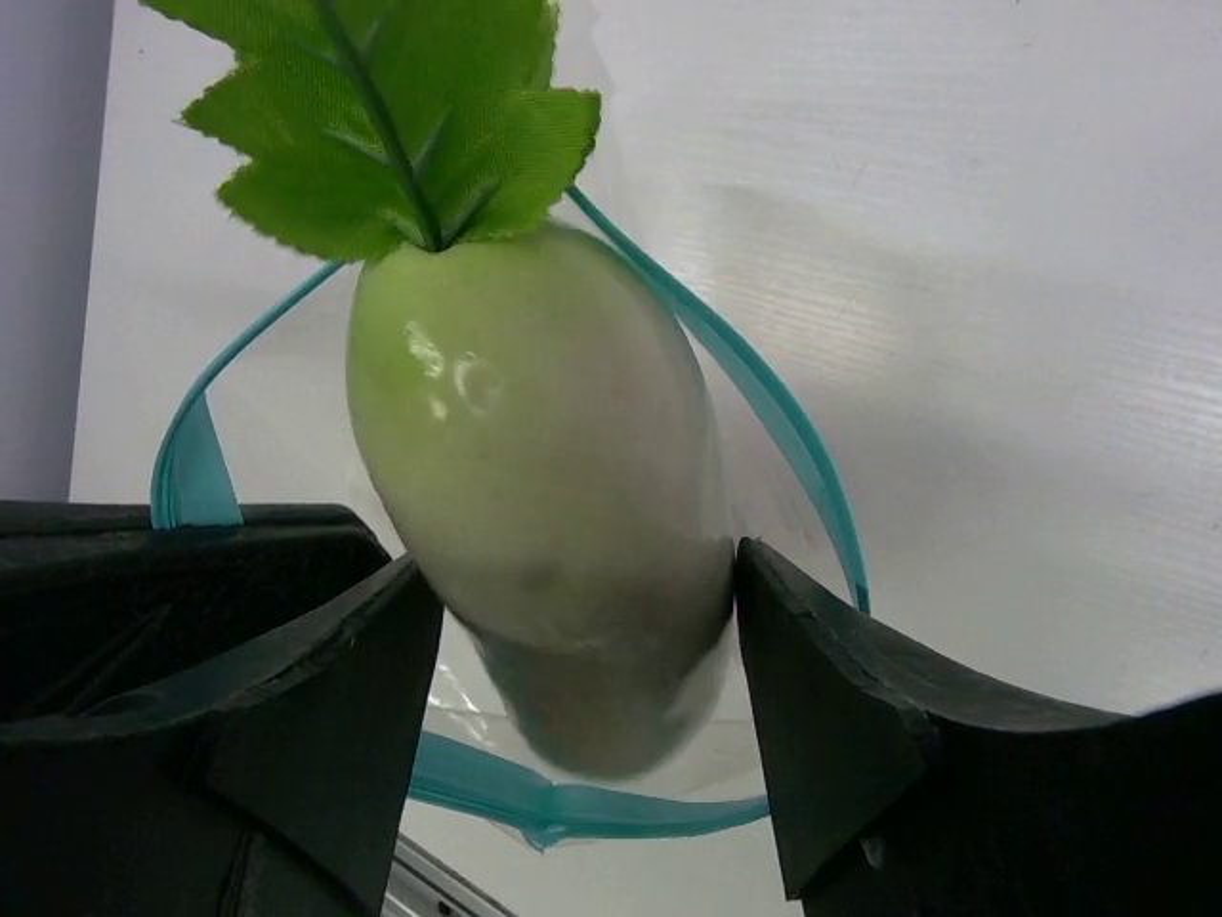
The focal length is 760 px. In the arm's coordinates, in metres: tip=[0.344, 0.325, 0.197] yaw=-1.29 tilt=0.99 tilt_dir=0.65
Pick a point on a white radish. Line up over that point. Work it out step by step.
White radish: pixel (535, 440)
Spot straight below the gripper: (588, 561)
Error right in the image ≈ 0.018 m, after correcting for the viewing angle (in raw pixels, the point is left of the landing spot)
Error up in the image ≈ 0.022 m
Image right, in the arm's axes = (cos(yaw), sin(yaw)) = (cos(-1.29), sin(-1.29)) = (0.277, -0.961)
Image up, in the arm's axes = (-sin(yaw), cos(yaw)) = (0.961, 0.277)
Move = error right × image right + error up × image up = 0.018 × (0.277, -0.961) + 0.022 × (0.961, 0.277) = (0.026, -0.011) m
Goal = tip + move = (0.344, 0.325) + (0.026, -0.011) = (0.370, 0.314) m
Length of the move = √(0.026² + (-0.011)²) = 0.028 m
Already lined up (within 0.02 m)? 0.028 ≥ 0.02, so no
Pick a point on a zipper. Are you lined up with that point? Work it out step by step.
Zipper: pixel (785, 421)
Spot straight below the gripper: (588, 561)
Error right in the image ≈ -0.007 m, after correcting for the viewing angle (in raw pixels, the point is right of the landing spot)
Error up in the image ≈ 0.038 m
Image right, in the arm's axes = (cos(yaw), sin(yaw)) = (cos(-1.29), sin(-1.29)) = (0.277, -0.961)
Image up, in the arm's axes = (-sin(yaw), cos(yaw)) = (0.961, 0.277)
Move = error right × image right + error up × image up = -0.007 × (0.277, -0.961) + 0.038 × (0.961, 0.277) = (0.035, 0.017) m
Goal = tip + move = (0.344, 0.325) + (0.035, 0.017) = (0.379, 0.342) m
Length of the move = √(0.035² + 0.017²) = 0.039 m
Lined up (within 0.02 m)? 0.039 ≥ 0.02, so no
